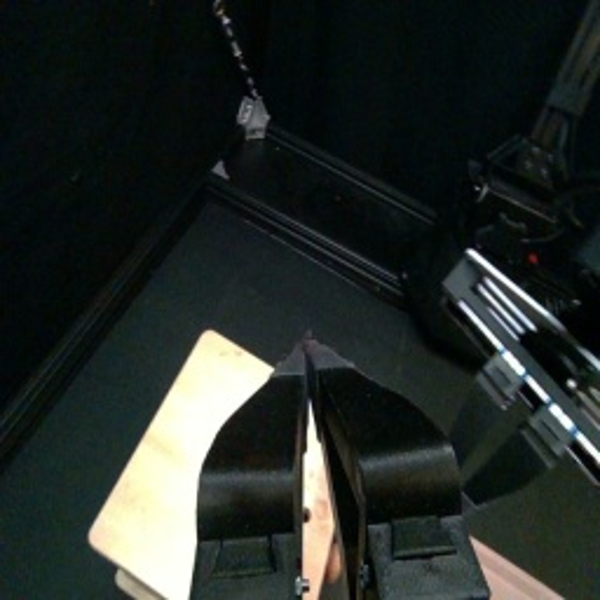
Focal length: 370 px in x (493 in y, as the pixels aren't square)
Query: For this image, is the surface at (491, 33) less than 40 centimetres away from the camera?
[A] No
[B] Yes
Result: [A]
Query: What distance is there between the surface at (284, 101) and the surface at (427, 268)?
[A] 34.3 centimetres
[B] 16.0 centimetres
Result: [A]
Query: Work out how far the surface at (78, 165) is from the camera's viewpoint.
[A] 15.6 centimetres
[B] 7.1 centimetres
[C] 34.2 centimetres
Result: [C]
